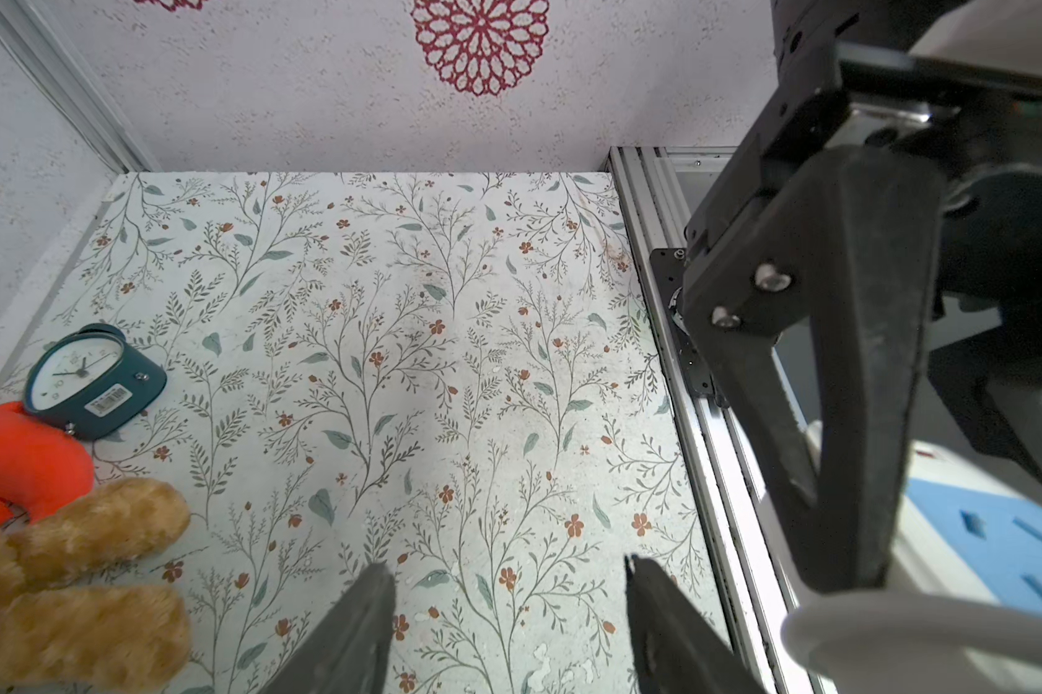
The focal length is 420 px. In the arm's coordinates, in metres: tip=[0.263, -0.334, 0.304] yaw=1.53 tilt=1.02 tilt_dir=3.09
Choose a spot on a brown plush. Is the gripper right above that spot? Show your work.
Brown plush: pixel (36, 633)
Where the gripper would land: (517, 611)
Error right in the image ≈ -0.311 m
Error up in the image ≈ -0.014 m
Image right, in the arm's axes = (cos(yaw), sin(yaw)) = (cos(1.53), sin(1.53)) = (0.041, 0.999)
Image up, in the arm's axes = (-sin(yaw), cos(yaw)) = (-0.999, 0.041)
Move = error right × image right + error up × image up = -0.311 × (0.041, 0.999) + (-0.014) × (-0.999, 0.041) = (0.001, -0.311) m
Target = tip + move = (0.263, -0.334) + (0.001, -0.311) = (0.264, -0.645) m
Length of the move = √(0.001² + (-0.311)²) = 0.311 m
Lined up (within 0.02 m)? 0.311 ≥ 0.02, so no
